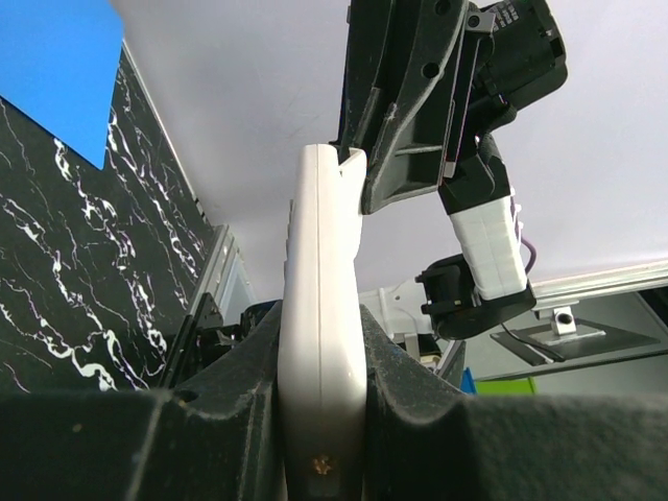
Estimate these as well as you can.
From the viewpoint of this photo, the remote at (x=321, y=271) is 4 inches away.
For pixel (x=27, y=195) versus pixel (x=288, y=78), closer to the camera is pixel (x=27, y=195).
Pixel (x=365, y=163) and pixel (x=331, y=354) differ in depth, and the closer of them is pixel (x=331, y=354).
From the viewpoint of this photo, pixel (x=479, y=146) is 14 inches away.
Taking depth into account, the remote at (x=321, y=271) and pixel (x=134, y=43) are 28 inches apart.
Relative to the camera, pixel (x=317, y=265) sits at a depth of 4 inches.
The segment joining pixel (x=317, y=265) and pixel (x=288, y=78) has a length of 26 inches.
Looking through the camera, pixel (x=134, y=43) is about 26 inches away.
